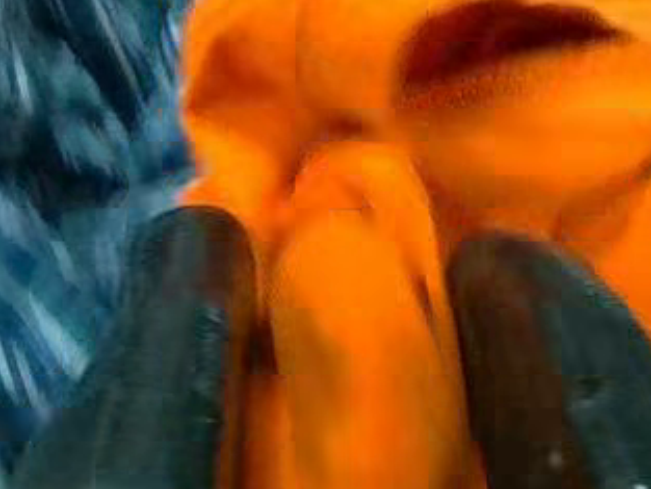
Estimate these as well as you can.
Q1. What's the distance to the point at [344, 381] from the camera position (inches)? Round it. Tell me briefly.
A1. The point at [344, 381] has a depth from the camera of 3 inches.

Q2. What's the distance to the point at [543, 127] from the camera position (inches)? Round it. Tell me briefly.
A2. The point at [543, 127] has a depth from the camera of 4 inches.

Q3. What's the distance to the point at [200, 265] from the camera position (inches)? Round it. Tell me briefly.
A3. The point at [200, 265] has a depth from the camera of 3 inches.

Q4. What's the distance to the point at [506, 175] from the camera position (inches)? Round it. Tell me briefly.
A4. The point at [506, 175] has a depth from the camera of 4 inches.

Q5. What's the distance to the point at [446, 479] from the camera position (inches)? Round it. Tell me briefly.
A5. The point at [446, 479] has a depth from the camera of 3 inches.

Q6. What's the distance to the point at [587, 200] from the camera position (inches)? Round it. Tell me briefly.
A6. The point at [587, 200] has a depth from the camera of 4 inches.

